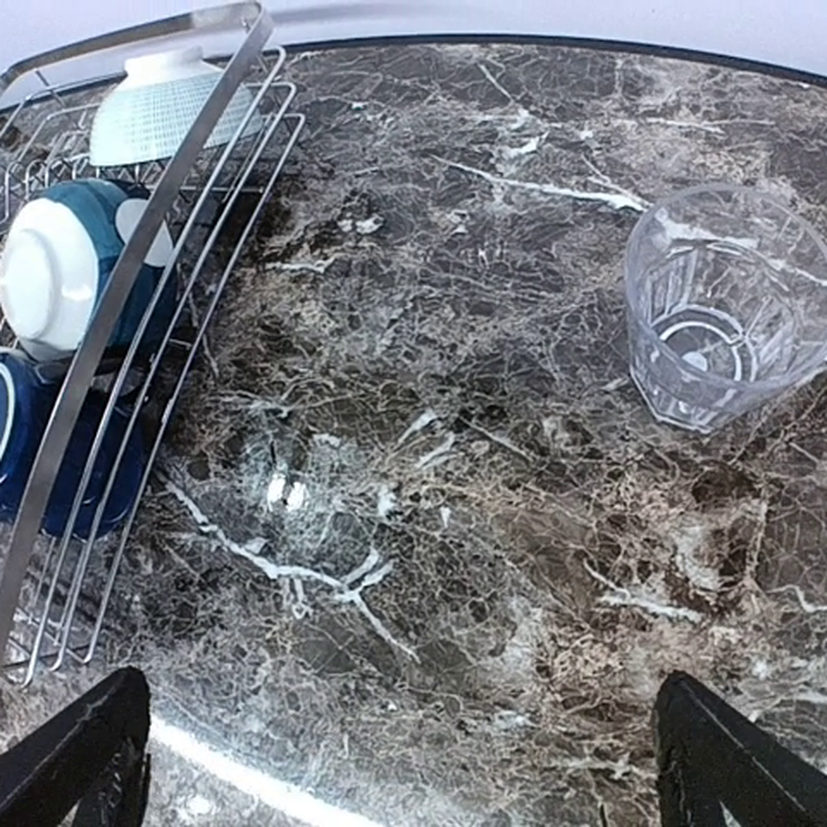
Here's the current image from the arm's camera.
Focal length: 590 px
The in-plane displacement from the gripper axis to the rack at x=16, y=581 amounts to 16.8 centimeters to the left and 7.0 centimeters down.
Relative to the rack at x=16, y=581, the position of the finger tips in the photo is lower.
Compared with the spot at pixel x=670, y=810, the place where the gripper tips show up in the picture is higher.
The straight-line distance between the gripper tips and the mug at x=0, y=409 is 24.3 centimeters.
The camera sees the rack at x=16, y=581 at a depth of 21.3 centimeters.
